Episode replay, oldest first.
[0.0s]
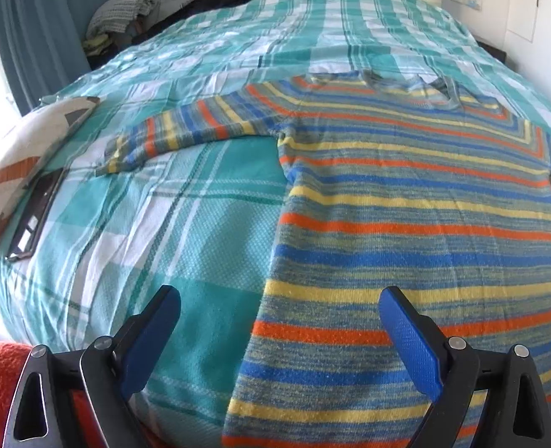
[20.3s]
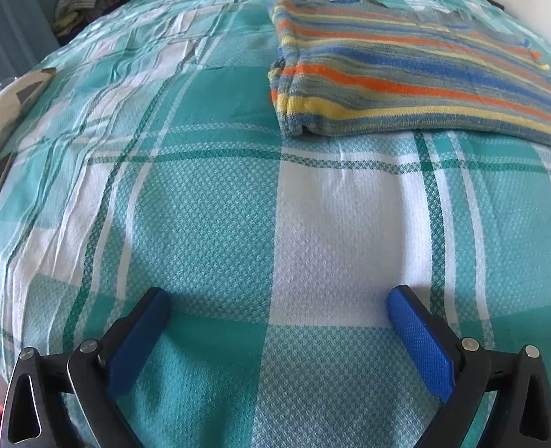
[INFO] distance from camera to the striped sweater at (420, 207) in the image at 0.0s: 18.6 cm
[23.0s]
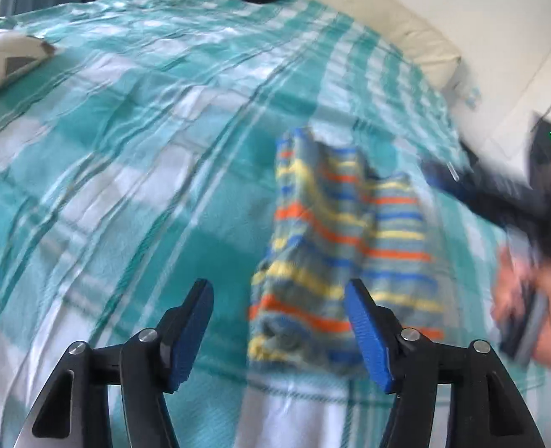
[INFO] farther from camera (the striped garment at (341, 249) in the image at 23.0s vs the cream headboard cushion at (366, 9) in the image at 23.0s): the cream headboard cushion
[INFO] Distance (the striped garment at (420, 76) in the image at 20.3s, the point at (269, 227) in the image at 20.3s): 14.9 cm
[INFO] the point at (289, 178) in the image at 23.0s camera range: 24.5 cm
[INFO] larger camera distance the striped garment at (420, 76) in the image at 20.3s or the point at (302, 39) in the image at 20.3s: the point at (302, 39) in the image at 20.3s
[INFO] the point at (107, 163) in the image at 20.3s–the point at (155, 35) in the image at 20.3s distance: 23.9 cm
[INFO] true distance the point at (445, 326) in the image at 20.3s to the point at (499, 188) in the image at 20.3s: 8.0 cm
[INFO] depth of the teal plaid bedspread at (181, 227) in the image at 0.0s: 20.1 cm
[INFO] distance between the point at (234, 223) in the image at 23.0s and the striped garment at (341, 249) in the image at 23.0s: 9.4 cm
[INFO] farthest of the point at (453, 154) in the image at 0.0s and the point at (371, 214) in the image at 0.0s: the point at (453, 154) in the image at 0.0s
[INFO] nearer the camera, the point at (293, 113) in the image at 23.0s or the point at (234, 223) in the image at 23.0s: the point at (234, 223) in the image at 23.0s
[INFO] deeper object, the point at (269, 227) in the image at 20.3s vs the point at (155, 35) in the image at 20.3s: the point at (155, 35) in the image at 20.3s
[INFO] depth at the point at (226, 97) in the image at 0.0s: 33.2 cm
